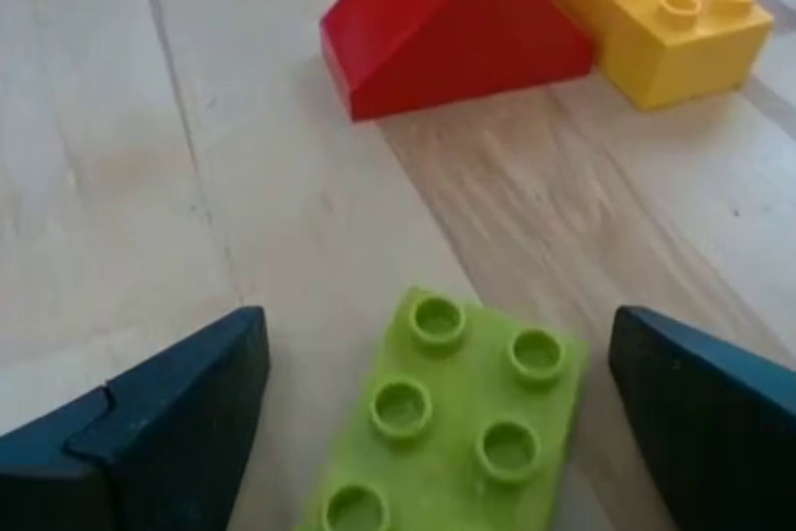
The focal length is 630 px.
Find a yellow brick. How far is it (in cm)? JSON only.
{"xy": [679, 22], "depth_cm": 13.9}
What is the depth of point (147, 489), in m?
0.06
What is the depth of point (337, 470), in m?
0.09
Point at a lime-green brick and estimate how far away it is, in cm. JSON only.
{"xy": [429, 504], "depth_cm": 8.2}
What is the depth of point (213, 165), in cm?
14.1
